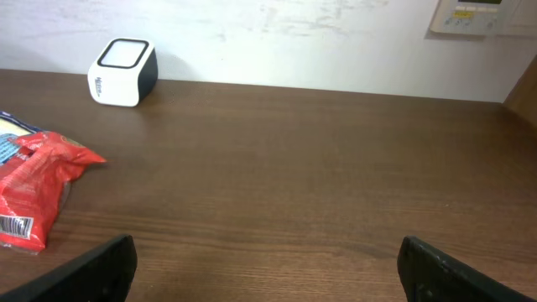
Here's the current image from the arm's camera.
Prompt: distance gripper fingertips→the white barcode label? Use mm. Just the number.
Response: 280

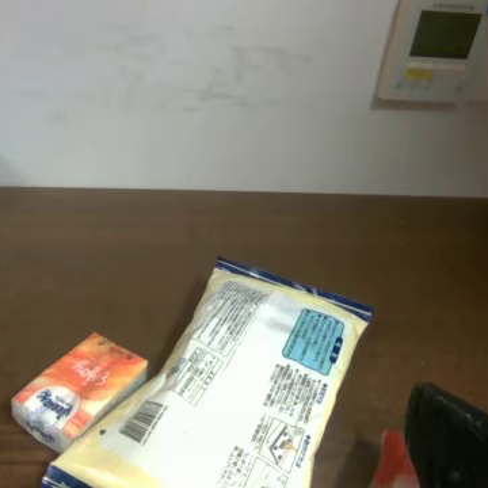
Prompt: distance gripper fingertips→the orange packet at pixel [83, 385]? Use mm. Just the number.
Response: 203

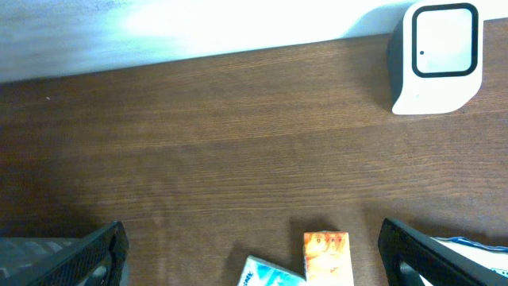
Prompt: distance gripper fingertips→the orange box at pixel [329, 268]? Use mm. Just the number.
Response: 249

